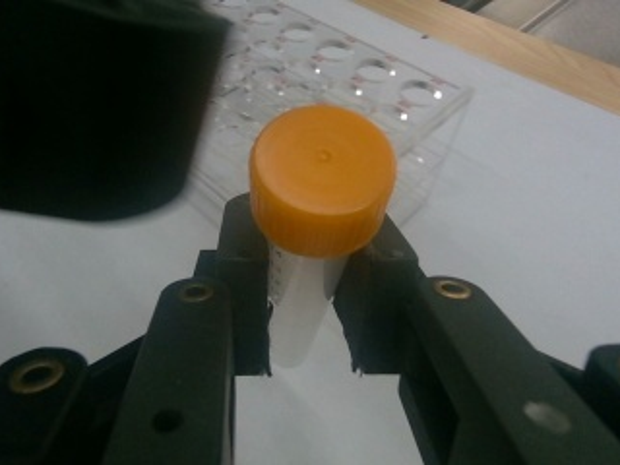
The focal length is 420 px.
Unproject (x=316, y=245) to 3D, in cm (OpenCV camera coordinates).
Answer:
(0.1, 0.2, 6.4)

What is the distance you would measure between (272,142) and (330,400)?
0.140 m

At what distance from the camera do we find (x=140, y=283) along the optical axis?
0.199m

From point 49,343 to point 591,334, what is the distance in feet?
0.801

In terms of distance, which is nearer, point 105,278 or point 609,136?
point 105,278

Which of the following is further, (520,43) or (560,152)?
(520,43)

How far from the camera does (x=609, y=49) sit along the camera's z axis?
5.616 feet

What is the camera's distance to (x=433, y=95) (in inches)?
7.24

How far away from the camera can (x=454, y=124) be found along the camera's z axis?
284mm

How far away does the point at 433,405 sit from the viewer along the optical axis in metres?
0.072

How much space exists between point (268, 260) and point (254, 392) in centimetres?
11.6

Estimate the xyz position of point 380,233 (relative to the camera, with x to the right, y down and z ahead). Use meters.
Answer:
(0.014, 0.000, 0.084)

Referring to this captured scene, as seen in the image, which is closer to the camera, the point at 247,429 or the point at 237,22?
the point at 247,429

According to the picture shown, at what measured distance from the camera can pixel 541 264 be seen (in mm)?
223

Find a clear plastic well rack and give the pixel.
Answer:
(363,88)

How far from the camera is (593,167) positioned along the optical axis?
26.8 cm

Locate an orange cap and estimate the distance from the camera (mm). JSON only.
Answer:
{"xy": [324, 179], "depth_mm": 60}

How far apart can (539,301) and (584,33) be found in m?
2.013

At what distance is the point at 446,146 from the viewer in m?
0.272
